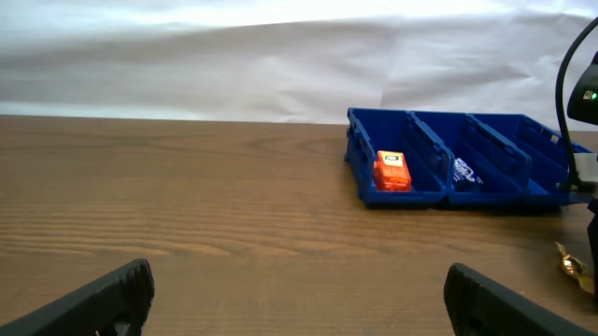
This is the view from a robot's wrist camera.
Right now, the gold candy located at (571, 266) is 14.6 inches from the gripper tips.
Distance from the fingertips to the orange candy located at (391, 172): 12.7 inches.
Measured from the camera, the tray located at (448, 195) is 14.7 inches away.
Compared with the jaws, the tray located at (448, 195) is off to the right.
